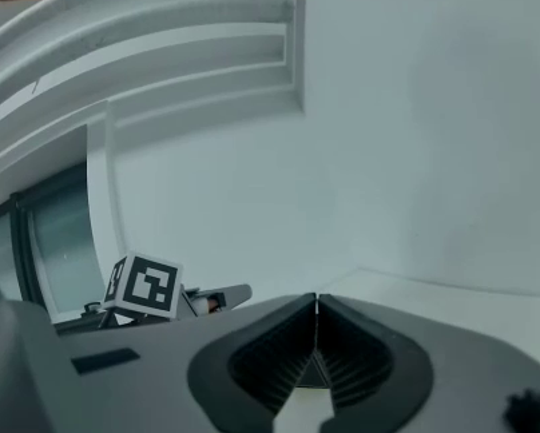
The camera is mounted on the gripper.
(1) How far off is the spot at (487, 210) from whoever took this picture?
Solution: 25.0 centimetres
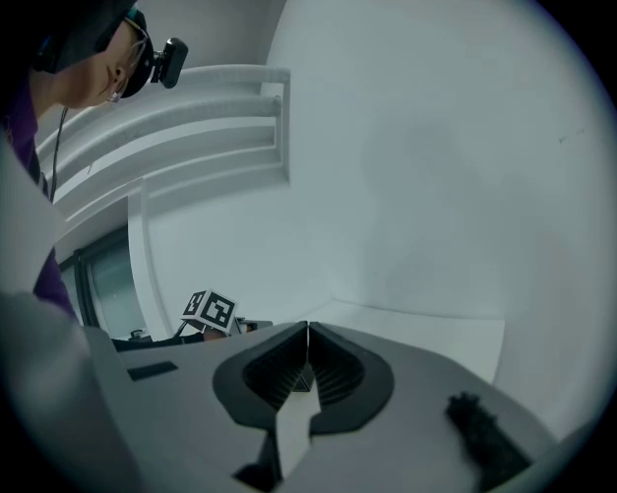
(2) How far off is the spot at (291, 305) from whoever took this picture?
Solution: 81.1 centimetres
